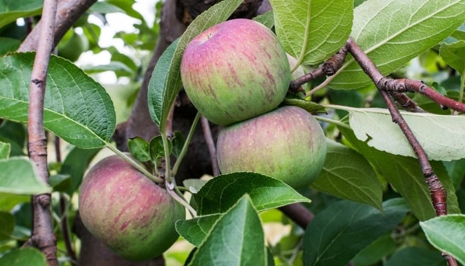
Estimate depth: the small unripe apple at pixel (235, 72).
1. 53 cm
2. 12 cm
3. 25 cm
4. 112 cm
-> 1.
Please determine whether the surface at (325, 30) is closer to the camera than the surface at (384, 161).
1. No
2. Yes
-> 2.
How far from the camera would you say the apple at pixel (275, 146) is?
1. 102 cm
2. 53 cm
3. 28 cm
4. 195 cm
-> 2.
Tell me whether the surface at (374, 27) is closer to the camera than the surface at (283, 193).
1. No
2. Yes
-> 1.
